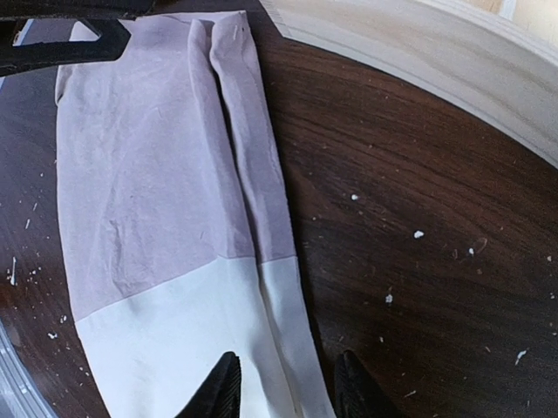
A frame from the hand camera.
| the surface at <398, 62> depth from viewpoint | 9.7 cm |
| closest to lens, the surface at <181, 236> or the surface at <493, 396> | The surface at <493, 396> |
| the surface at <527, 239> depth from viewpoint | 8.4 cm |
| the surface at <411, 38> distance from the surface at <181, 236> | 12.3 cm |
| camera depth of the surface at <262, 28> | 13.5 cm |
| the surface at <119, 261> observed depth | 14.3 cm |
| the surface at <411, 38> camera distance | 7.9 cm |
